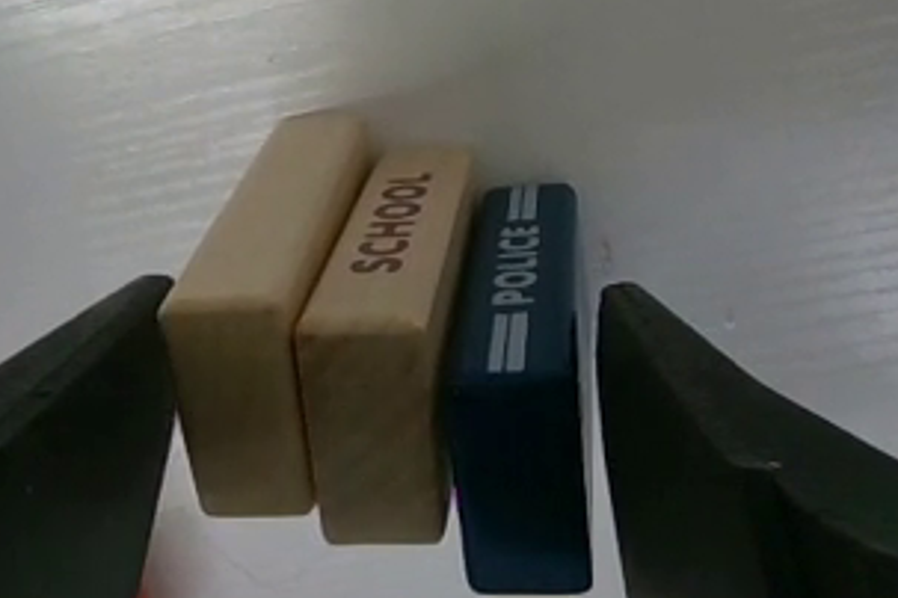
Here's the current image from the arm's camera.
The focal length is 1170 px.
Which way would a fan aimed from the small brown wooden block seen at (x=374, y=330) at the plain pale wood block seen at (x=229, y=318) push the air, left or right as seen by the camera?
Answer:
Left
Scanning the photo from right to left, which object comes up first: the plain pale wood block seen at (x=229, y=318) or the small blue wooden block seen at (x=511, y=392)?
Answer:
The small blue wooden block
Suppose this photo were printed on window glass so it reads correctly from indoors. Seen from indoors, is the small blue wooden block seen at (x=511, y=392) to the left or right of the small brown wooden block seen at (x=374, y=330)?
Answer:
Right
